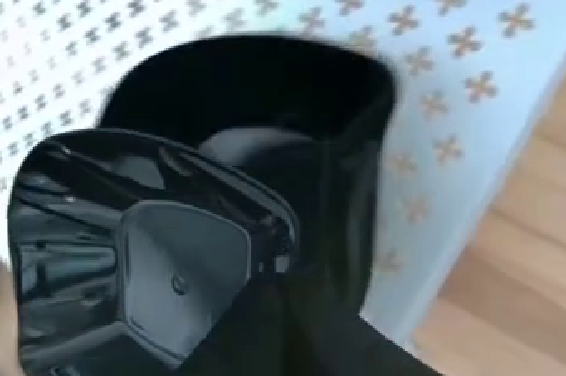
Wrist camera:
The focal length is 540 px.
lens-to-glossy black polygonal mini plate at (151, 274) distance ... 119 millimetres
the glossy black polygonal mini plate at (151, 274) span across ... 50 millimetres
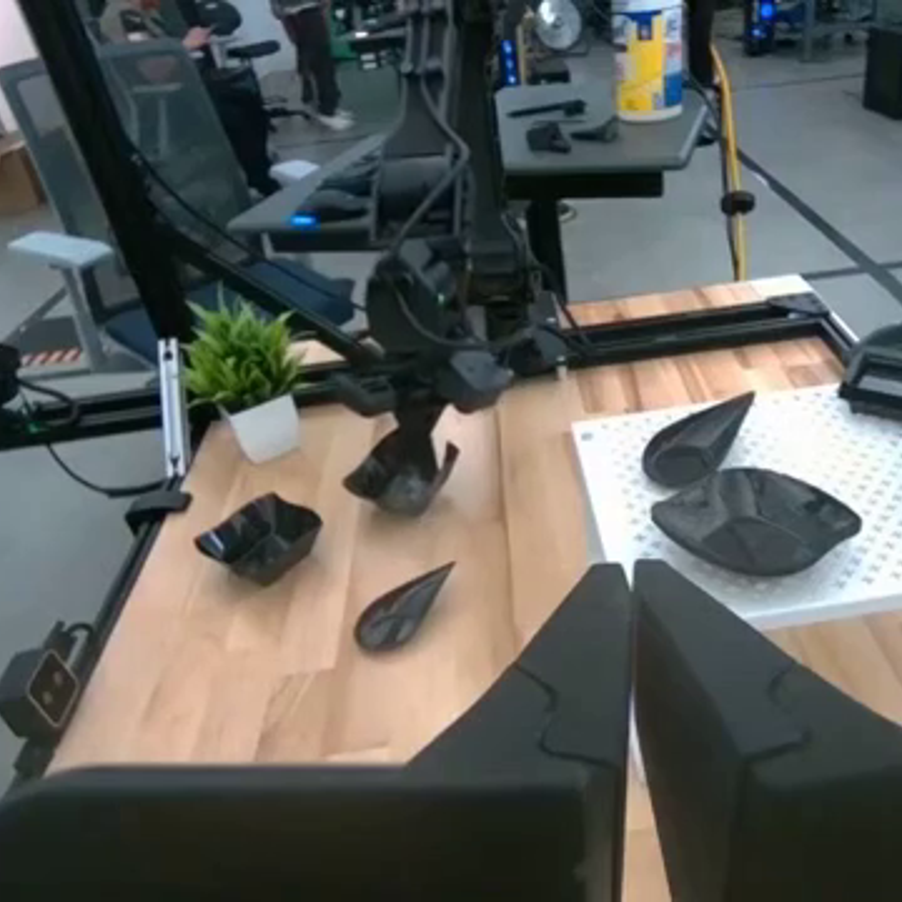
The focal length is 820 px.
lens-to-glossy black mini plate at (407, 472) distance ... 752 millimetres
